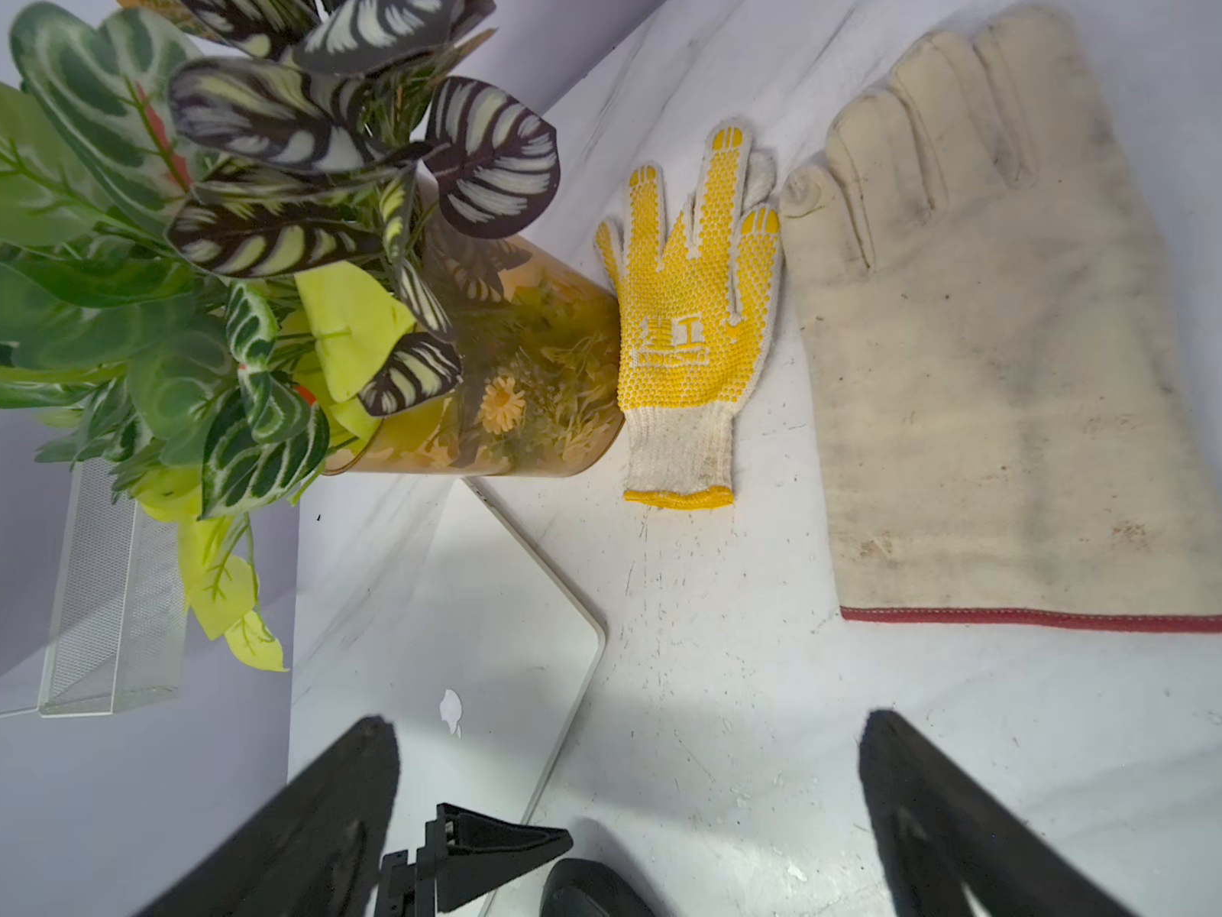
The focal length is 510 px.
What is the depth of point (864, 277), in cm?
25.1
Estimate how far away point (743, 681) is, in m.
0.285
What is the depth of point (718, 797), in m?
0.286
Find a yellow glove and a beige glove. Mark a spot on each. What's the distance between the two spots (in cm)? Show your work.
Yellow glove: at (699, 288), depth ≈ 31.9 cm
Beige glove: at (1019, 491), depth ≈ 20.4 cm
Gap in the image plane ≈ 15.5 cm
Depth gap = 31.9 − 20.4 = 11.5 cm
Straight-line distance = √(gap in the image plane² + depth gap²) = √(15.5² + 11.5²) = 19.3 cm
